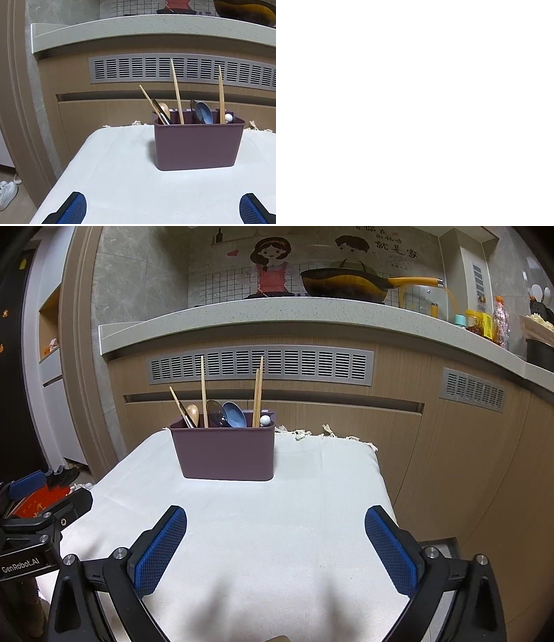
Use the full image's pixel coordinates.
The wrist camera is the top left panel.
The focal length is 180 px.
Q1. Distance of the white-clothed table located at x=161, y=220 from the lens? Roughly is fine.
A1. about 24 cm

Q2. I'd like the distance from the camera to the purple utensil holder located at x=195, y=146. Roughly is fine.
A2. about 33 cm

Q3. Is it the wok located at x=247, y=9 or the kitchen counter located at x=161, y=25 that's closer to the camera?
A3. the kitchen counter

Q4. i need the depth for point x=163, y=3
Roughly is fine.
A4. about 89 cm

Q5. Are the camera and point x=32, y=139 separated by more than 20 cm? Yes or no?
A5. yes

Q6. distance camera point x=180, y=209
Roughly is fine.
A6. about 26 cm

